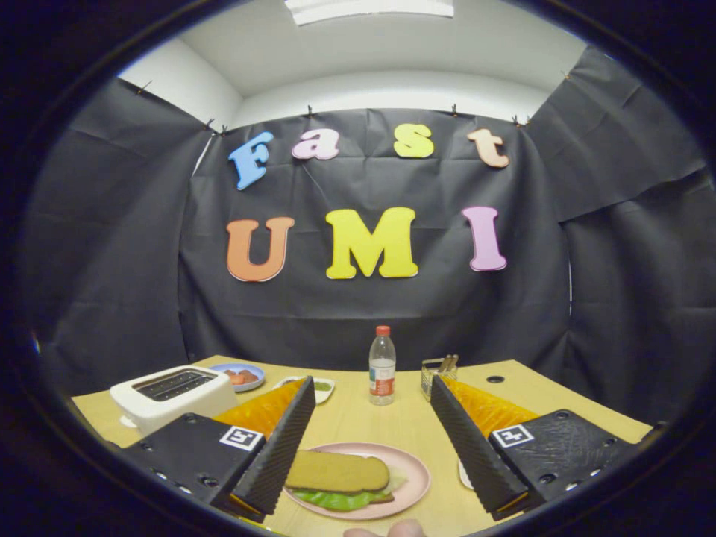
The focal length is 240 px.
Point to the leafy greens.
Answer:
(335,498)

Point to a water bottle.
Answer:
(382, 365)

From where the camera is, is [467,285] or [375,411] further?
[467,285]

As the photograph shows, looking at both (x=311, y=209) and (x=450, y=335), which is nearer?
(x=450, y=335)

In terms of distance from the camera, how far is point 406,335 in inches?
34.43

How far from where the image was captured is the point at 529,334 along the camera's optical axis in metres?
0.794

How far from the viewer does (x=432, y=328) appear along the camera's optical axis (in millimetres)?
870

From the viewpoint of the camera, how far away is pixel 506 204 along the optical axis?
2.859 ft

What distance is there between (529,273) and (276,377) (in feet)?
3.536

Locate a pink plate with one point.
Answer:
[418, 470]

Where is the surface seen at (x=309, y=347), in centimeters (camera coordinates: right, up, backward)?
(-19.7, -35.5, -88.5)

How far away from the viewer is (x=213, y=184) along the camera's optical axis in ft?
3.208

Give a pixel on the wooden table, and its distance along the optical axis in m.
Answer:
(403,425), 0.381 m

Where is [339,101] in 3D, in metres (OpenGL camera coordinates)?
(-0.136, 1.096, -1.047)

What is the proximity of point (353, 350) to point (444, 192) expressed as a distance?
837 mm

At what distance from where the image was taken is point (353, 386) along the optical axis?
1.994ft

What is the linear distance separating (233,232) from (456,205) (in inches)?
38.78

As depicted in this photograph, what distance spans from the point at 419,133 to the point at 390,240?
0.663 metres

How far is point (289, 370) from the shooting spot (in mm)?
747

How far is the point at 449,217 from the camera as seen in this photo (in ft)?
3.032

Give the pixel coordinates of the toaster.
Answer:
[168, 394]

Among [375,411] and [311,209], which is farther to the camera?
[311,209]
